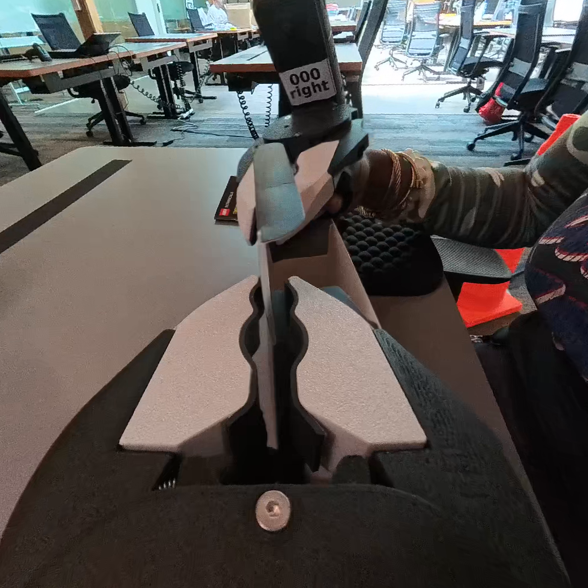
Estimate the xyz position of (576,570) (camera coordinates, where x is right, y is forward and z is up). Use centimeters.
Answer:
(17.8, 19.9, -17.6)

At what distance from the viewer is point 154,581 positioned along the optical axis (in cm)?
4.0

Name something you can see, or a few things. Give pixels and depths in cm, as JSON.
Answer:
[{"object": "table", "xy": [72, 293], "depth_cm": 32.6}, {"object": "pale paper bag", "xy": [321, 266], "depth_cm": 18.5}]

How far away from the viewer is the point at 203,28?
4.985 metres

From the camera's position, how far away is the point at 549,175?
323mm

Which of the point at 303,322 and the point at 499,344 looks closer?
the point at 303,322

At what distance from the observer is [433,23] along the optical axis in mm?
4849

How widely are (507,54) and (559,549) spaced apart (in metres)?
3.637

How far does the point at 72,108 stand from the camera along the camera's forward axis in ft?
14.163

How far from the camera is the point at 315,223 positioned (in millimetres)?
200

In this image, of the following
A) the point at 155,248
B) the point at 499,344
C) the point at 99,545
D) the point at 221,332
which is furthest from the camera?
the point at 155,248

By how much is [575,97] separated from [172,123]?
3726mm

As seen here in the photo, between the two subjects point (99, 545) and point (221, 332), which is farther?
point (221, 332)

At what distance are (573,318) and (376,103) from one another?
488.6 centimetres

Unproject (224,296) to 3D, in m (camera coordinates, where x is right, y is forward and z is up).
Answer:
(-0.026, 0.111, -0.001)

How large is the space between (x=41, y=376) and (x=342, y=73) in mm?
1773

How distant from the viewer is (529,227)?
0.355m

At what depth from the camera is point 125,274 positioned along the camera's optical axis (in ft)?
1.155
